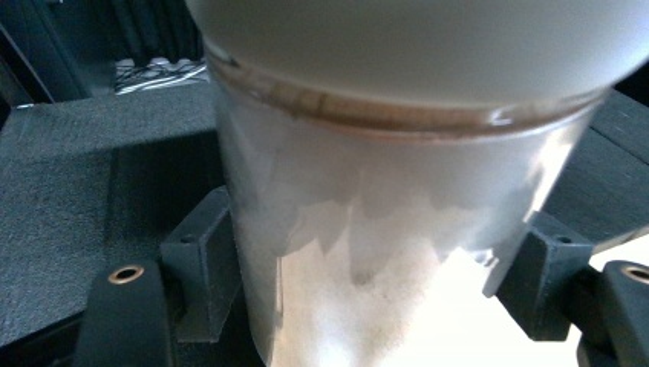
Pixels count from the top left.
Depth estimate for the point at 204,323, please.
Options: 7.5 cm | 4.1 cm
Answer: 7.5 cm
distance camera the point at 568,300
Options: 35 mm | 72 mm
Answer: 72 mm
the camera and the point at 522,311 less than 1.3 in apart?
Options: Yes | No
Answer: No
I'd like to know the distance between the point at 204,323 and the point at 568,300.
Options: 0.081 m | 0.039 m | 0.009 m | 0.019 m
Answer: 0.081 m
